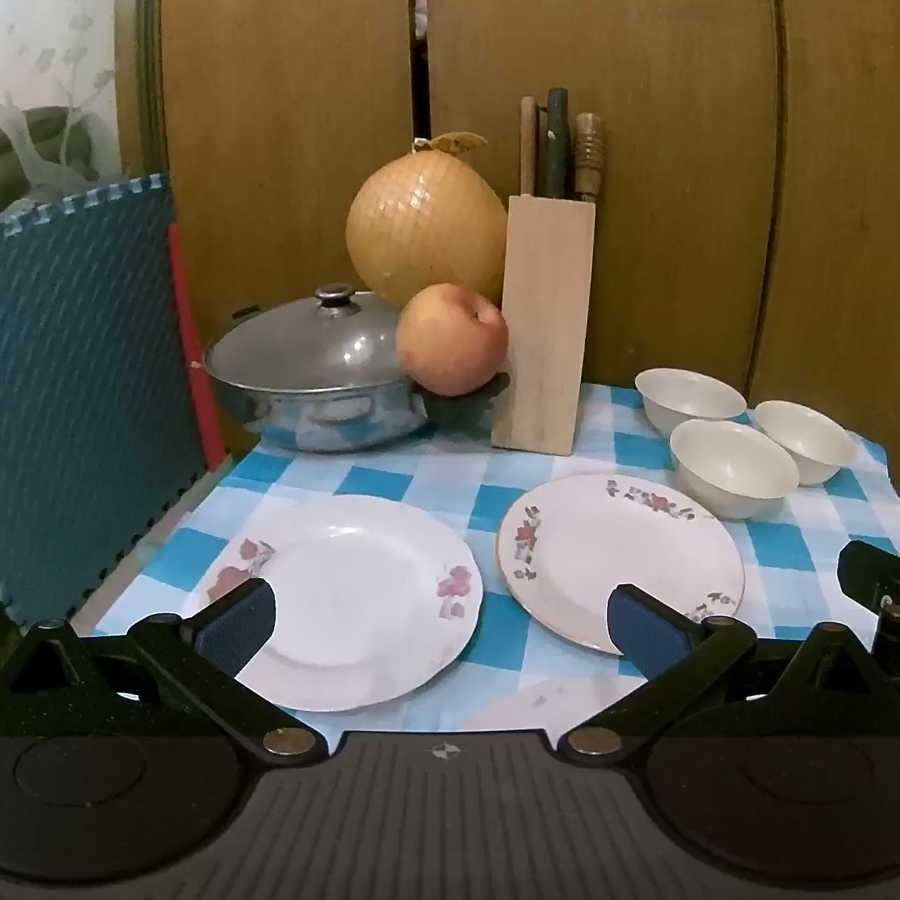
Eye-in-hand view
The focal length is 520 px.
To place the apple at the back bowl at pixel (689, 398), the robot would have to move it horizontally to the right in the image.
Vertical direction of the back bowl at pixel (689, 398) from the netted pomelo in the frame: down
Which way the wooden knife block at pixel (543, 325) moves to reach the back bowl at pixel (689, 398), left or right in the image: right.
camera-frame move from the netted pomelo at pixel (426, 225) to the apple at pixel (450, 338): 0.019 m to the right, 0.109 m down and 0.043 m back
